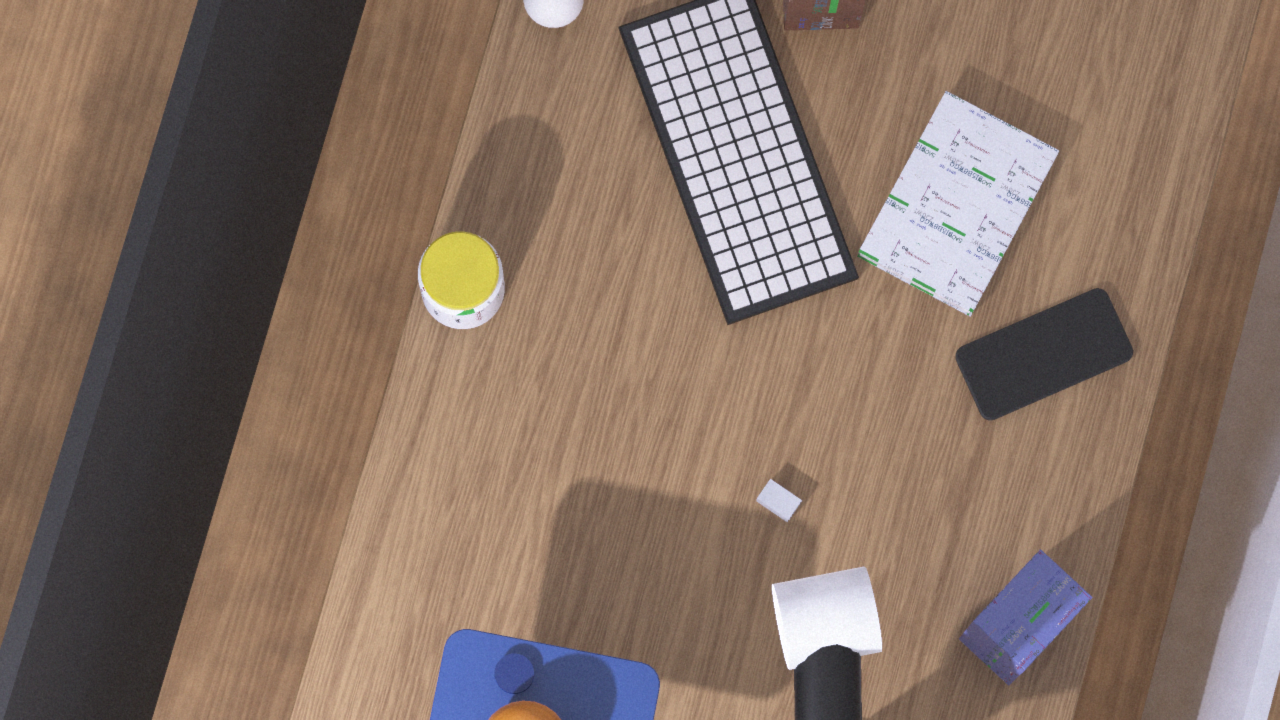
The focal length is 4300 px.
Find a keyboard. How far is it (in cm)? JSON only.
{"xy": [738, 155], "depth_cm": 401.4}
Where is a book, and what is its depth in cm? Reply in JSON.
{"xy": [958, 203], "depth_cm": 400.3}
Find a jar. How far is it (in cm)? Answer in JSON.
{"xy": [461, 280], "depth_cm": 390.9}
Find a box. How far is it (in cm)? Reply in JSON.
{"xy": [1025, 617], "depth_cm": 380.4}
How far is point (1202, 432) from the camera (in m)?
4.658
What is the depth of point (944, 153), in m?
4.010
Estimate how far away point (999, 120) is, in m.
4.016
